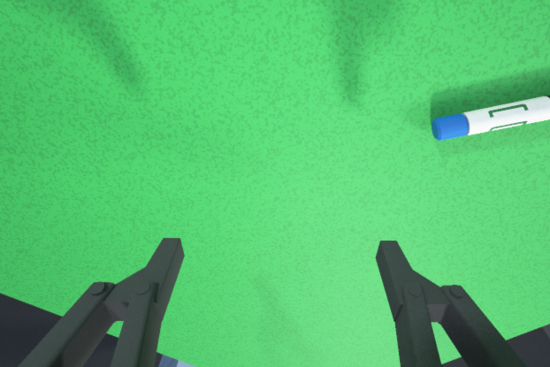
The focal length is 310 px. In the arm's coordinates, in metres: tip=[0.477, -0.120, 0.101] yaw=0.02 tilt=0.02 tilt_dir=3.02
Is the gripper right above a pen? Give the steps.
Pen: pixel (523, 112)
Going straight down, the gripper lands at: (283, 188)
Offset right in the image ≈ 0.099 m
Offset up in the image ≈ 0.052 m
Image right, in the arm's axes = (cos(yaw), sin(yaw)) = (cos(0.02), sin(0.02)) = (1.000, 0.020)
Image up, in the arm's axes = (-sin(yaw), cos(yaw)) = (-0.020, 1.000)
Move = offset right × image right + offset up × image up = 0.099 × (1.000, 0.020) + 0.052 × (-0.020, 1.000) = (0.098, 0.054) m
New position = tip + move = (0.477, -0.120) + (0.098, 0.054) = (0.575, -0.066) m
Distance to move = √(0.098² + 0.054²) = 0.112 m
Lined up (within 0.02 m)? 0.112 ≥ 0.02, so no
